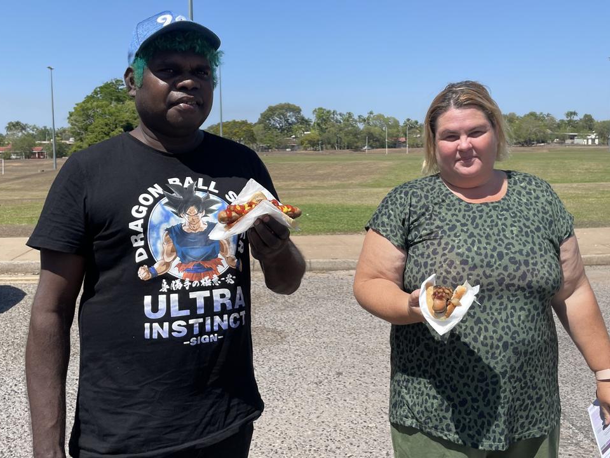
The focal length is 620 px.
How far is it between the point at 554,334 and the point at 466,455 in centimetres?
53

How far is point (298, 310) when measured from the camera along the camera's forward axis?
6.54 m

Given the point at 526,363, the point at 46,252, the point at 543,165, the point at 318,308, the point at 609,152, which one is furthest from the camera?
the point at 609,152

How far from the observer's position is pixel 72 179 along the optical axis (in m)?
1.71

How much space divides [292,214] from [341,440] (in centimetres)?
225

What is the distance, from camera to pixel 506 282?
1.95m

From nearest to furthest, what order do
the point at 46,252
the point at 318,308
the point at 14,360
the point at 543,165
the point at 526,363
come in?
the point at 46,252, the point at 526,363, the point at 14,360, the point at 318,308, the point at 543,165

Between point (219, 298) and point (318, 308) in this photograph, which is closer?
point (219, 298)

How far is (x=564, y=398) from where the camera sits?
4149mm

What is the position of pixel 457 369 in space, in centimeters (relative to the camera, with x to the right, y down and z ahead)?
(50, 45, 198)

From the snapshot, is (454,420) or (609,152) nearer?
(454,420)

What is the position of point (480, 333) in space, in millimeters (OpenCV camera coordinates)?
(562, 334, 1959)

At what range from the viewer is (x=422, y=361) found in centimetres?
204

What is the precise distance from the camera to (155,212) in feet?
5.66

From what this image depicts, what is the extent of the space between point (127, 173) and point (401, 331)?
105 centimetres

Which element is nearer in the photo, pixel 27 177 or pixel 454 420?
pixel 454 420

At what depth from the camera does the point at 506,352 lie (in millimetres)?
1962

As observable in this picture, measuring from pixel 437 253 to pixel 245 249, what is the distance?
621 millimetres

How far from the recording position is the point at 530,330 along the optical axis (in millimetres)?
1990

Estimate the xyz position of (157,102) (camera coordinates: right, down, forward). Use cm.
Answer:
(-42, -36, 179)

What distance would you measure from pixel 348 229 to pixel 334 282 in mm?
4199

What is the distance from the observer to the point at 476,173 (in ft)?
6.71

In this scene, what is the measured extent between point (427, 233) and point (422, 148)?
15.7 inches
